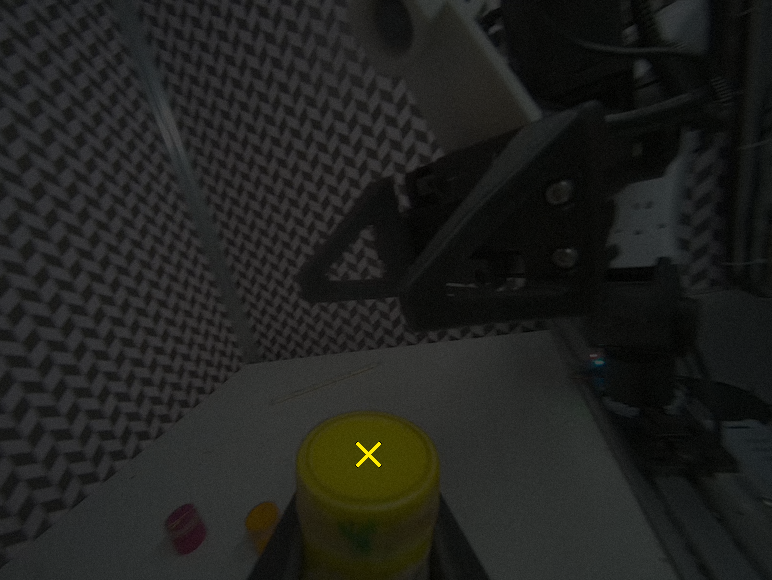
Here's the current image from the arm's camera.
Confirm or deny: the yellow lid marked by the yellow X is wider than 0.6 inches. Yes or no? yes
